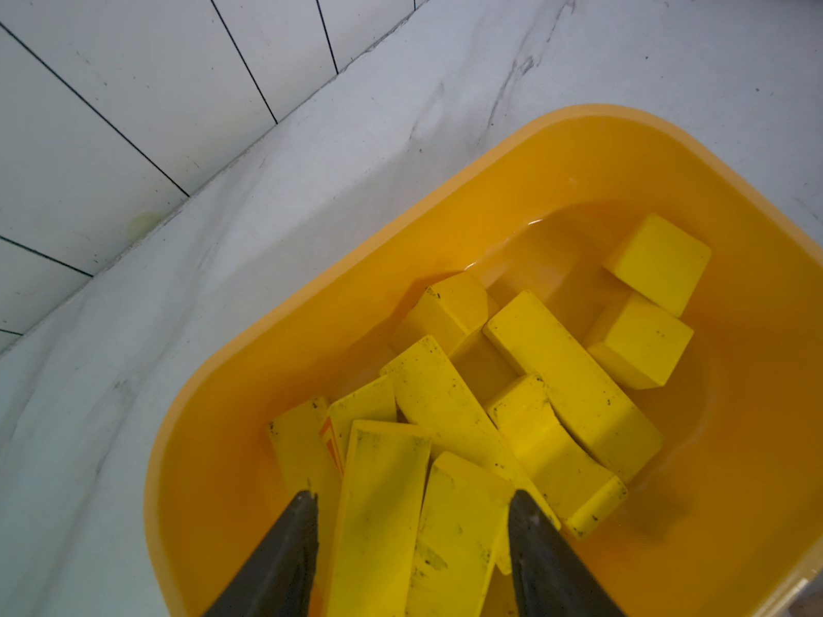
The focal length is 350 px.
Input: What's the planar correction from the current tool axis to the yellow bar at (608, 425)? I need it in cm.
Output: right: 9.3 centimetres, down: 2.7 centimetres
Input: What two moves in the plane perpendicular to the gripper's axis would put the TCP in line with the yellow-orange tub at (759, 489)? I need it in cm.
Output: right: 13.2 centimetres, down: 2.6 centimetres
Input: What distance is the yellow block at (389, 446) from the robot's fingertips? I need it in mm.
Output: 37 millimetres
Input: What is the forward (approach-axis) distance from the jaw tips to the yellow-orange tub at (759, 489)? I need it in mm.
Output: 24 millimetres
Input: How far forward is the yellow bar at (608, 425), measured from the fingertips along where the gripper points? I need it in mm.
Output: 56 millimetres
